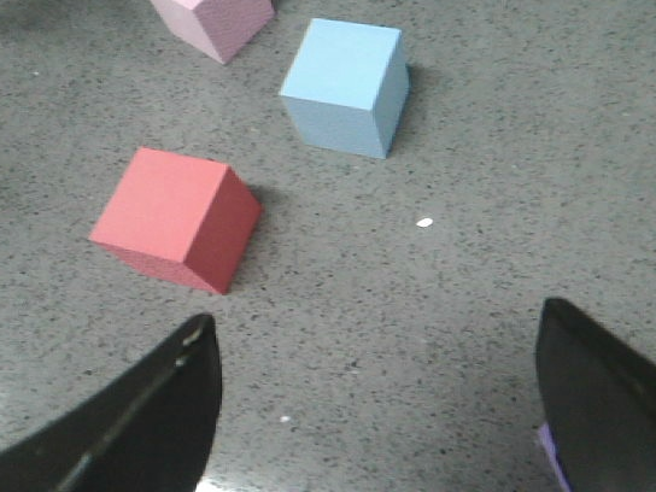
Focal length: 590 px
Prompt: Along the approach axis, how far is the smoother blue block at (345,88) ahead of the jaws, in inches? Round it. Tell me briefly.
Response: 10 in forward.

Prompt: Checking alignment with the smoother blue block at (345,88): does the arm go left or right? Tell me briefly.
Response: Left.

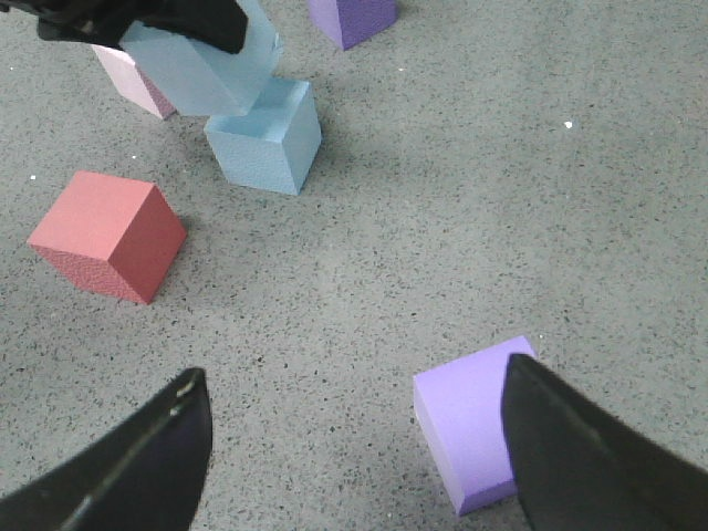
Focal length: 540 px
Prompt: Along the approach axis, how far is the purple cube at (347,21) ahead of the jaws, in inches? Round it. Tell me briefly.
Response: 17 in forward.

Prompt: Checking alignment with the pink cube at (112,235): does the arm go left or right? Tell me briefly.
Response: Left.

